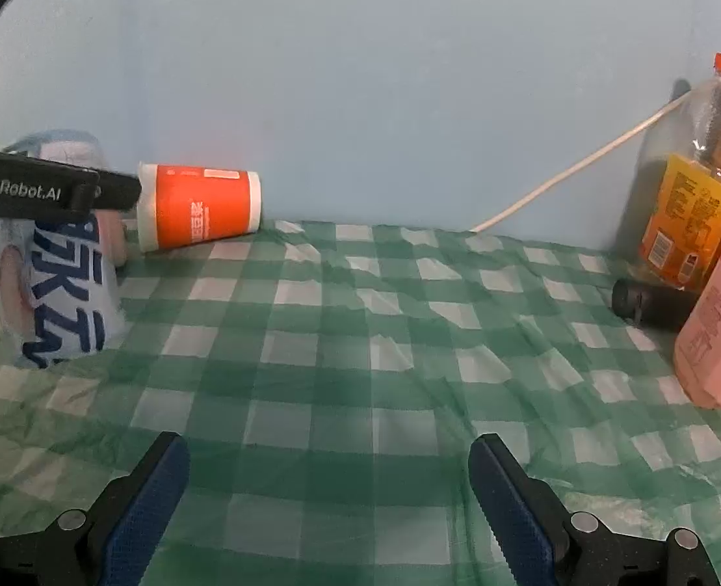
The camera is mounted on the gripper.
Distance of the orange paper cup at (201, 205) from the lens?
about 32 cm
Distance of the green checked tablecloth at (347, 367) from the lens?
about 25 cm
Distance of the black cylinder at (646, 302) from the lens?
about 30 cm
